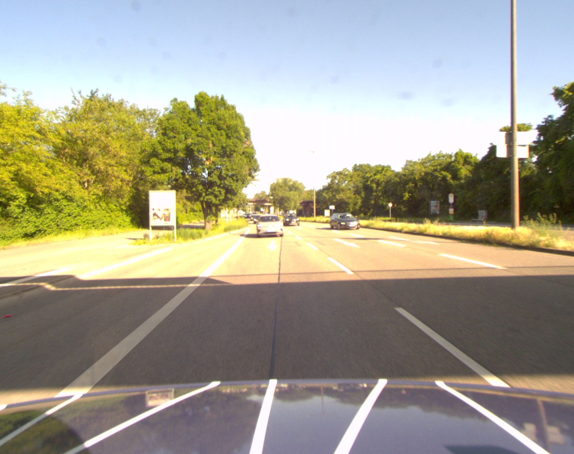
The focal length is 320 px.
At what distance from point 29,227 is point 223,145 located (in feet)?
46.1

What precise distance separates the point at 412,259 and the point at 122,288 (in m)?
8.40

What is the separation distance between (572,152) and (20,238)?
138 ft

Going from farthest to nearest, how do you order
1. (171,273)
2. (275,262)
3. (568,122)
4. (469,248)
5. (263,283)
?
(568,122), (469,248), (275,262), (171,273), (263,283)

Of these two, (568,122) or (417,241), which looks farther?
(568,122)

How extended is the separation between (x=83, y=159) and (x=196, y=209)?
46815 millimetres

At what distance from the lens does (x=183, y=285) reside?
7.99m

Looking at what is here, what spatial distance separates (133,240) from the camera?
2077 cm

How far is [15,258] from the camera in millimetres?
12350

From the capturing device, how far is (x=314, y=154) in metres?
55.0

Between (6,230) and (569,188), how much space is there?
137ft

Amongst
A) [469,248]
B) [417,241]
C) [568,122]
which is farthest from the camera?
[568,122]

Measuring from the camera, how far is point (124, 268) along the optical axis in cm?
1067

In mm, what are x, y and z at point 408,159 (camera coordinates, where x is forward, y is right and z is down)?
(62789, 23088, -13026)

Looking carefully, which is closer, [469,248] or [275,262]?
[275,262]

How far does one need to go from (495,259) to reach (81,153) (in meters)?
26.1

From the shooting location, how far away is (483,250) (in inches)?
483

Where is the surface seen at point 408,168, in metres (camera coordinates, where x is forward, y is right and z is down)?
(61.54, 22.57, -10.95)

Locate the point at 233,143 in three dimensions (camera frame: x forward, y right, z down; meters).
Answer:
(25.76, -4.38, -6.72)

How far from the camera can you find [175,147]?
81.9 feet

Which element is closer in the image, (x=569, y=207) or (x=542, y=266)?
(x=542, y=266)

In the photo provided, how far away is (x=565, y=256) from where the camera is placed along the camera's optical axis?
10.5 meters

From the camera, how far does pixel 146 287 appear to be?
7.91 meters
